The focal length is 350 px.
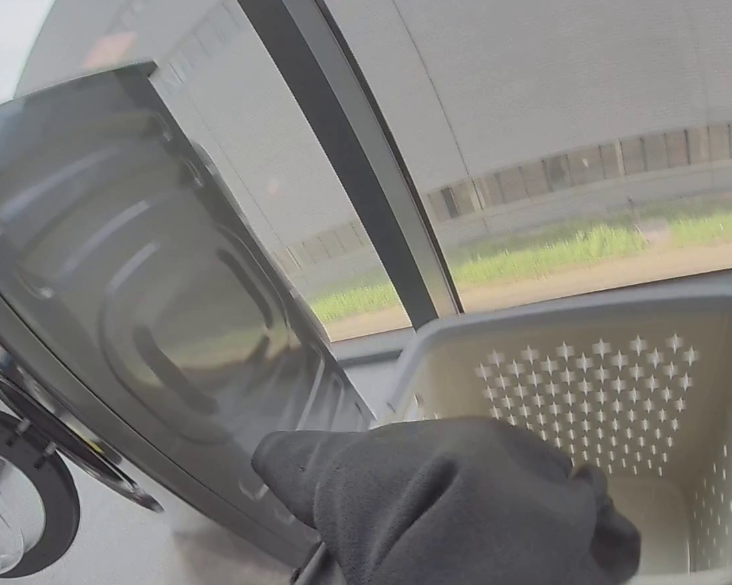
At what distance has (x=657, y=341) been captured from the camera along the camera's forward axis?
29.6 cm

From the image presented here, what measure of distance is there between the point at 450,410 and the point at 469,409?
36 mm

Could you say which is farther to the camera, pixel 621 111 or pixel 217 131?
pixel 217 131

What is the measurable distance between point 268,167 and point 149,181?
39.2cm

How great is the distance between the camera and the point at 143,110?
1.398ft

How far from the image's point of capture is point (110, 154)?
370 mm

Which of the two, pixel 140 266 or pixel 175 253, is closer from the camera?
pixel 140 266

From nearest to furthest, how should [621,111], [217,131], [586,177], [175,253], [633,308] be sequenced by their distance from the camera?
[633,308] → [175,253] → [621,111] → [586,177] → [217,131]

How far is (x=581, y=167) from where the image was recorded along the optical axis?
59.5cm

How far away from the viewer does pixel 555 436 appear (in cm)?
43.0

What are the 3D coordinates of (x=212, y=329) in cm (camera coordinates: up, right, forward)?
(-4.6, -21.2, 45.1)

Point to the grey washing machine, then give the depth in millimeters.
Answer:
(122,246), 363 millimeters

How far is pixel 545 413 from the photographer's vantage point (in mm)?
413

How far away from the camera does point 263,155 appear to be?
0.762m

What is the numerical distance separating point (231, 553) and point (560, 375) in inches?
30.94

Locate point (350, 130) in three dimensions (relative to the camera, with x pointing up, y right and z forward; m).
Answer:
(0.273, -0.024, 0.565)

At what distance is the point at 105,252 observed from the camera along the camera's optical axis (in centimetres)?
34.2

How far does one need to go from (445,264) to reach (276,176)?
443mm
